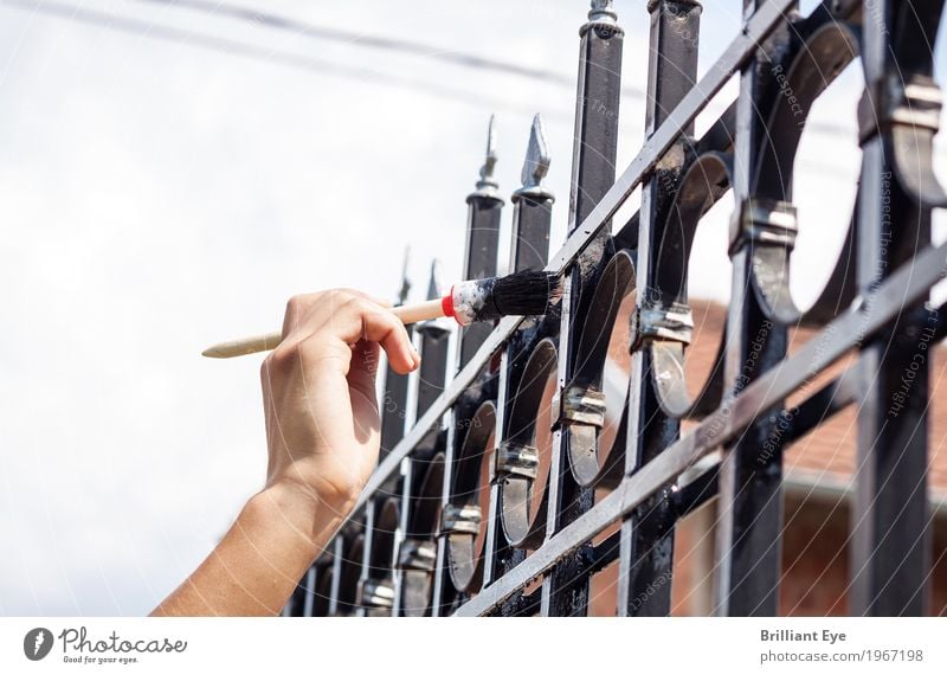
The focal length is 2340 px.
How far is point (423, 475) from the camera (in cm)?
143.2
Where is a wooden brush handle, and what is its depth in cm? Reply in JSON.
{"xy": [277, 336], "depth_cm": 113.9}
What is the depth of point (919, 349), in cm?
89.8
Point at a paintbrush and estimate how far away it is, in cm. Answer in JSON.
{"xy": [452, 306], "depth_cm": 115.4}
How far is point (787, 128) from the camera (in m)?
0.99
